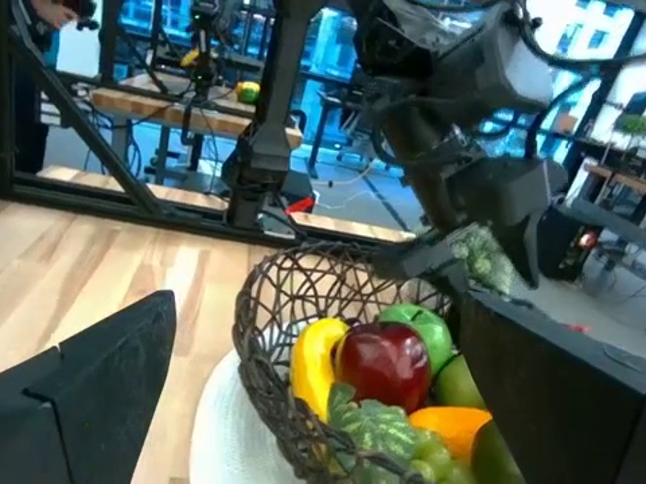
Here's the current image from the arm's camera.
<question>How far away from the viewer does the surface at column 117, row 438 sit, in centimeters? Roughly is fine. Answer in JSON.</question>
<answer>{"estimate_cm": 8}</answer>
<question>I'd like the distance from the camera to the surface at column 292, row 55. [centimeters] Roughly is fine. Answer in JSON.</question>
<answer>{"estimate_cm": 58}</answer>
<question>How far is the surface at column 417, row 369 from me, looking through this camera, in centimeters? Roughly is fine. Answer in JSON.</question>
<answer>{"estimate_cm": 35}</answer>
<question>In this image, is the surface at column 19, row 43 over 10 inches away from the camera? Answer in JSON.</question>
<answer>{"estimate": true}</answer>
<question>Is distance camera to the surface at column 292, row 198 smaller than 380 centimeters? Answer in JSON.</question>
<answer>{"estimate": true}</answer>
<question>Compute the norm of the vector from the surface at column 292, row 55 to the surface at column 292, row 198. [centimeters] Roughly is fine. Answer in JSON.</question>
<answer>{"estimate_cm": 159}</answer>
